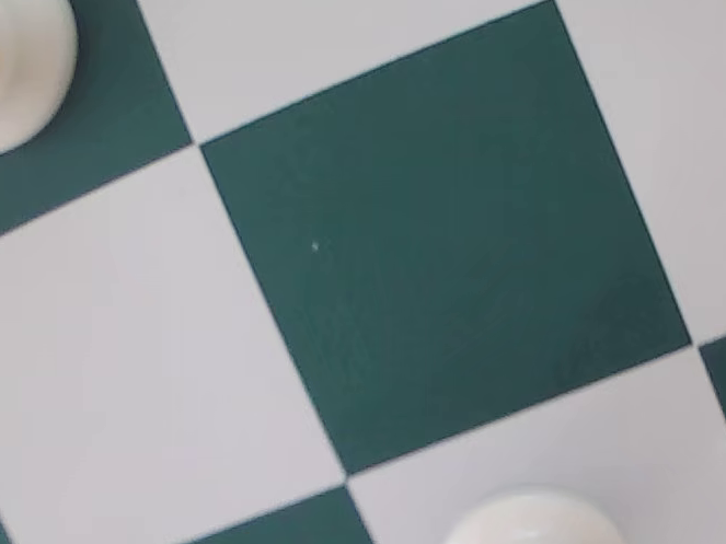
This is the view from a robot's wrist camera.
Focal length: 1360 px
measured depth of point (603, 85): 12.6 centimetres
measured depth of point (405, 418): 13.4 centimetres
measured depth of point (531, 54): 12.6 centimetres
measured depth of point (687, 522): 13.3 centimetres
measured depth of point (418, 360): 13.3 centimetres
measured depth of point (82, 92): 13.2 centimetres
